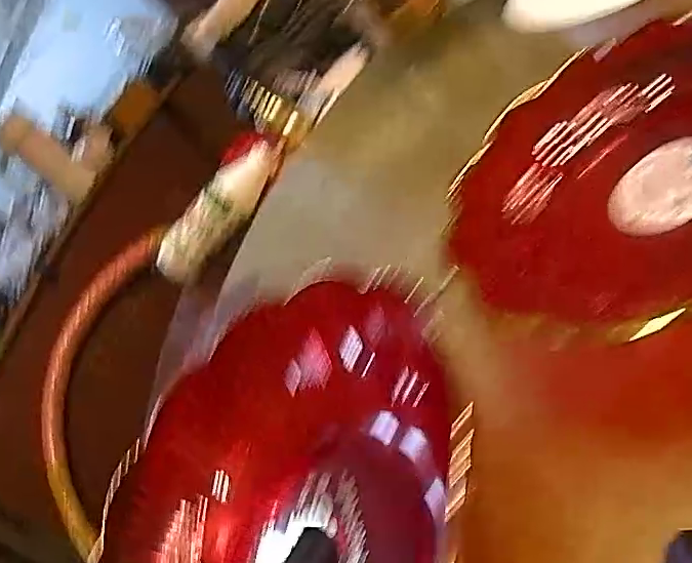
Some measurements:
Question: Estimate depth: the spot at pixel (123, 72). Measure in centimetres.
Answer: approx. 145.9 centimetres

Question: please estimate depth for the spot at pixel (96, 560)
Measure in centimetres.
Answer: approx. 25.0 centimetres

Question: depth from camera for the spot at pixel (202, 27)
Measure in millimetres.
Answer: approx. 687 millimetres

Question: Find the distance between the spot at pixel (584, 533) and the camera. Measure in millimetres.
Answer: approx. 182 millimetres

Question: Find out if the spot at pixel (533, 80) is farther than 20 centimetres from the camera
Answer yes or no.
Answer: yes

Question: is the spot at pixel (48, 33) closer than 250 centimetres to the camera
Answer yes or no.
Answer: yes

